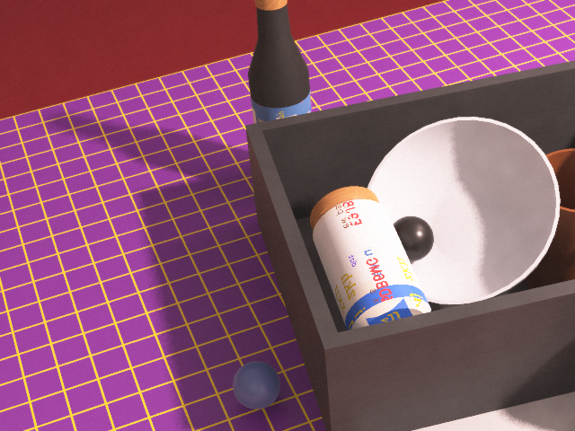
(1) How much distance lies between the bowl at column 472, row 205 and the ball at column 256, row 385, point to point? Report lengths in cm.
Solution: 25.0 cm
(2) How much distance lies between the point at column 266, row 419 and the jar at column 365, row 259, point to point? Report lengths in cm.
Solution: 16.9 cm
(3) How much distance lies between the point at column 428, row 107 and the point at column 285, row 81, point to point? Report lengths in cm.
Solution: 14.1 cm
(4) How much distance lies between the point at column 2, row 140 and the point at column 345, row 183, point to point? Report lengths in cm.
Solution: 43.1 cm
